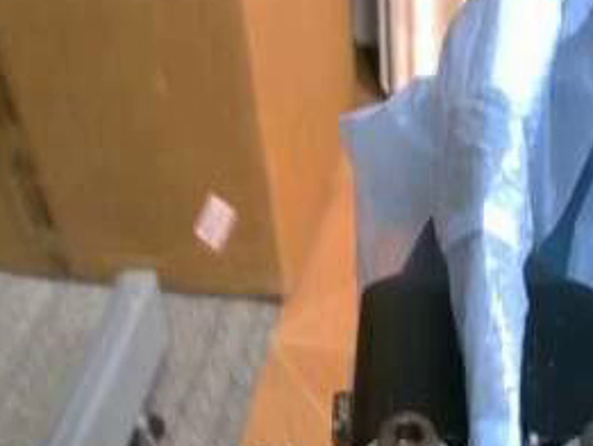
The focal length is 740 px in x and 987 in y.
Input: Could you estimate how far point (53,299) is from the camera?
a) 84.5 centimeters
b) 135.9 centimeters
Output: a
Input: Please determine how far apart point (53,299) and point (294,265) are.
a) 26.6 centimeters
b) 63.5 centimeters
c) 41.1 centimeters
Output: a
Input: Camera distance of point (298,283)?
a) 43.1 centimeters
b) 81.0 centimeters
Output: b
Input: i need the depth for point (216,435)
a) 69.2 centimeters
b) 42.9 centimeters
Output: a
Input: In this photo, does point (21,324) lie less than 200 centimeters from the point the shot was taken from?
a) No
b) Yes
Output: b
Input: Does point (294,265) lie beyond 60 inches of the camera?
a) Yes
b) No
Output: b
